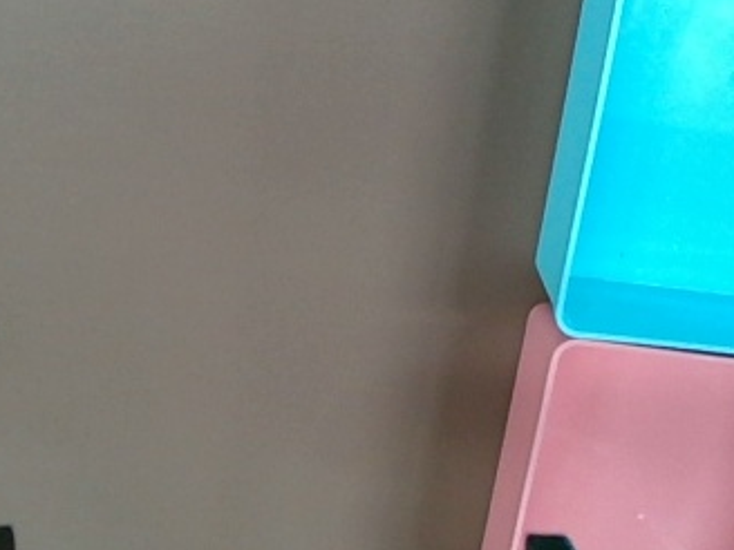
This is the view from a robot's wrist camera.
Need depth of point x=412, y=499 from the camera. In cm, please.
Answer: approximately 65.4 cm
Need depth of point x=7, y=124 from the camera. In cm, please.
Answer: approximately 56.4 cm
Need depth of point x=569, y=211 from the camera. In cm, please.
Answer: approximately 50.8 cm
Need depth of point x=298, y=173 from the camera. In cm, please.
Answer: approximately 58.0 cm
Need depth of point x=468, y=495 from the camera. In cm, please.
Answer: approximately 65.4 cm
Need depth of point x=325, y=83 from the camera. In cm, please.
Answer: approximately 56.4 cm
